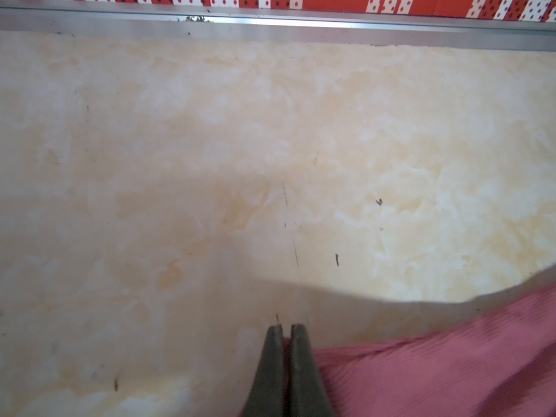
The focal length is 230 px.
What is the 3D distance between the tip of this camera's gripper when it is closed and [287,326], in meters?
0.03

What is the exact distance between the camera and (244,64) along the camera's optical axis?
0.17 m

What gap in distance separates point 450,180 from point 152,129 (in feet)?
0.68

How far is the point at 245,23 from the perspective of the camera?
18.8 centimetres

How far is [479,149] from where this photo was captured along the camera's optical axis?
17.1 cm

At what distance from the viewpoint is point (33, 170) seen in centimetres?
14.0

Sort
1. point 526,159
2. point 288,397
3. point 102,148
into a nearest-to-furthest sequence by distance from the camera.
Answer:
1. point 288,397
2. point 102,148
3. point 526,159

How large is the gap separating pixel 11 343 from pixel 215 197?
11.6cm

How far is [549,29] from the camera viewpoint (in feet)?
0.78

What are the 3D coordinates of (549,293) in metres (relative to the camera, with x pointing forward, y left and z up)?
(0.132, -0.159, -0.047)

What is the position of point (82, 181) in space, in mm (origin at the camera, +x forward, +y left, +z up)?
(140, 115, 15)

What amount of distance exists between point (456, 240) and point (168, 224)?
180mm

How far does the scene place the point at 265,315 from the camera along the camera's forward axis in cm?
12.8

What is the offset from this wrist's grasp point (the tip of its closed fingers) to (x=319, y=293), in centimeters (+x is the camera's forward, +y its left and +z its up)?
(3.8, -2.1, 0.5)

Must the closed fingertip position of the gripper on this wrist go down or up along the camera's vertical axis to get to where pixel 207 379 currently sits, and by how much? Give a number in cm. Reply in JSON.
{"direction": "down", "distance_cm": 3.0}

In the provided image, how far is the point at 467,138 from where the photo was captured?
0.17 metres

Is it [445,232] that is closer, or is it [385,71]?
[445,232]

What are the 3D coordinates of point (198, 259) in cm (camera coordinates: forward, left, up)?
(13.3, 4.4, -2.7)

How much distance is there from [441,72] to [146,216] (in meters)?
0.25

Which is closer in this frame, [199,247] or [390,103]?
[199,247]

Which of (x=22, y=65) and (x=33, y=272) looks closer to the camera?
(x=33, y=272)

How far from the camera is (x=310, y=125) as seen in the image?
16.4cm

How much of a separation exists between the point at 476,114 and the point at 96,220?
0.902ft

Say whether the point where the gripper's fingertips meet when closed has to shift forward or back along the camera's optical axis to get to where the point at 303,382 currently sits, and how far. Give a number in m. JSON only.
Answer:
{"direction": "back", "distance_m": 0.036}

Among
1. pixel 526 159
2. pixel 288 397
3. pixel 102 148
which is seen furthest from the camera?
pixel 526 159

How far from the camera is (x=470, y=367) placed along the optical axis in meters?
0.12

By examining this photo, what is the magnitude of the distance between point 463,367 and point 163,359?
5.95 inches
